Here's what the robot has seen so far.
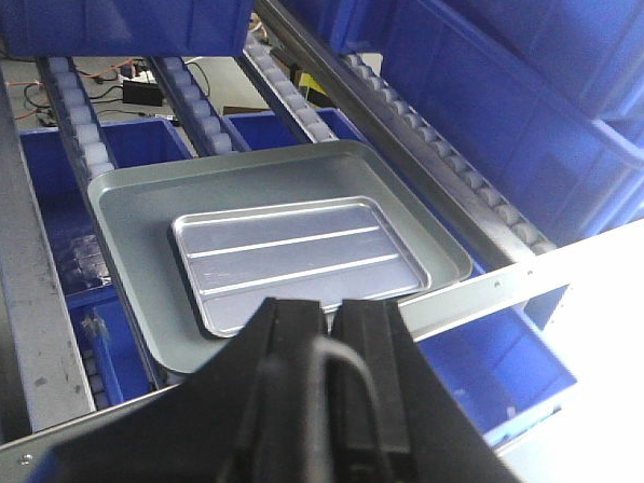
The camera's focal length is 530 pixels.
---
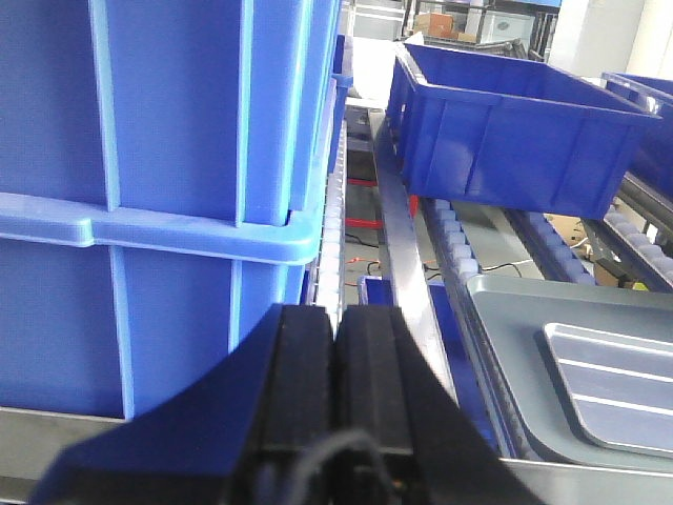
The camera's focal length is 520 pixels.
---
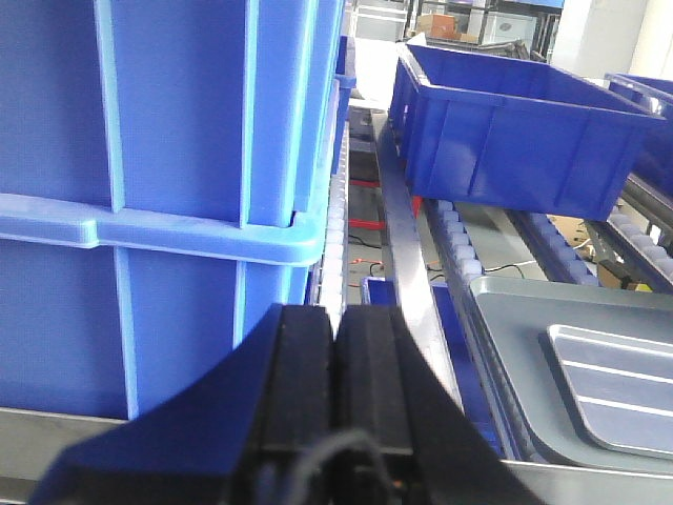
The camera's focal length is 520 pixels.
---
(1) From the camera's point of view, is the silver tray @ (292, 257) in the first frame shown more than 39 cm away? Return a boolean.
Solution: True
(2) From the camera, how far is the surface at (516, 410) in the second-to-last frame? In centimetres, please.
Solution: 39.9 cm.
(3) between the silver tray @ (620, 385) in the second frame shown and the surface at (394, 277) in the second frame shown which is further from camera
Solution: The surface at (394, 277) in the second frame shown.
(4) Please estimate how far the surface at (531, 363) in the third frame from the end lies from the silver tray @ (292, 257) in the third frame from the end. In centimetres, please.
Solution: 69.8 cm.
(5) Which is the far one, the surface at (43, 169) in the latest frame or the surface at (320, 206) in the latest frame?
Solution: The surface at (320, 206) in the latest frame.
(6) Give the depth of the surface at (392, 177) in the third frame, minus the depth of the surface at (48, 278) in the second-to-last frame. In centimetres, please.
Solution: 59.4 cm.
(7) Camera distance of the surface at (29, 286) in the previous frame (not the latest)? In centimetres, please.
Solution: 29.6 cm.
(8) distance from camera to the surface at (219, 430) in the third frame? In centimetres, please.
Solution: 7.0 cm.
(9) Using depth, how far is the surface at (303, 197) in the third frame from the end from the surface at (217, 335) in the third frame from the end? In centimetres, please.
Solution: 22.0 cm.
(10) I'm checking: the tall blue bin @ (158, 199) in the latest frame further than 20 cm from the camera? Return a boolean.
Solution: True
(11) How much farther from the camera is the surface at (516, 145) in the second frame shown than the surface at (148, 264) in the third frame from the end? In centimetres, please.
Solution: 26.4 cm.
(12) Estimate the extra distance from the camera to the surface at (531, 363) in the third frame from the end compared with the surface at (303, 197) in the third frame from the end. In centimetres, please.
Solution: 43.5 cm.
